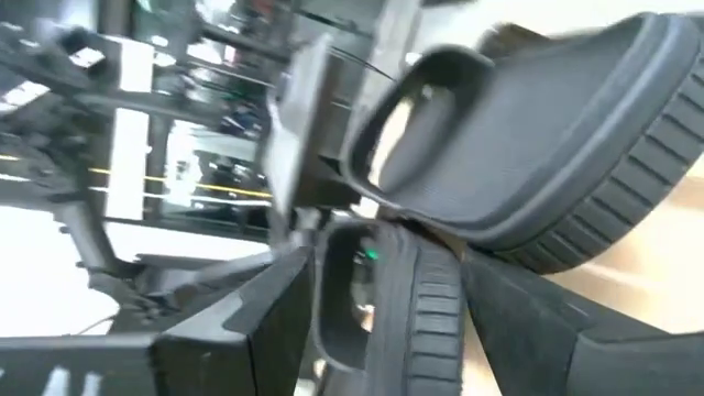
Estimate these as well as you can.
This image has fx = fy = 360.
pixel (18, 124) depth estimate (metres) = 0.38
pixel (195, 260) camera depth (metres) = 3.45
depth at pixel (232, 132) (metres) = 3.45
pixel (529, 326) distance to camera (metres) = 0.07
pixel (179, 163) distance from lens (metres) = 3.43
